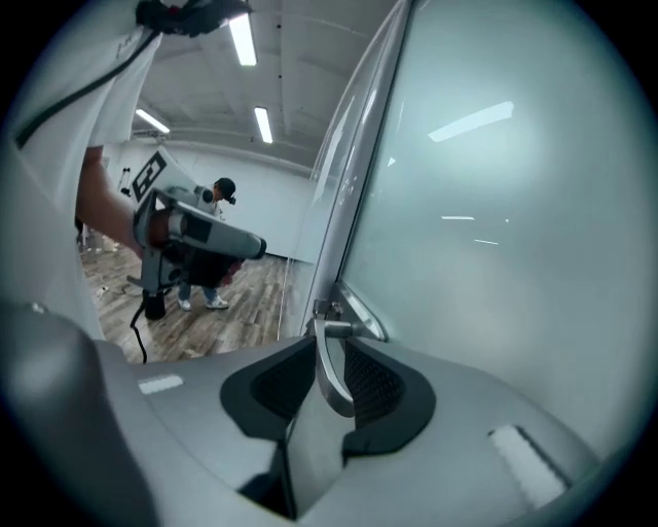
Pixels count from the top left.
deeper of the spot at (372, 387) and the spot at (234, 302): the spot at (234, 302)
the spot at (364, 177) ↔ the spot at (257, 282) distance: 241 cm
the spot at (296, 211) behind the spot at (257, 282) (depth): 111 cm
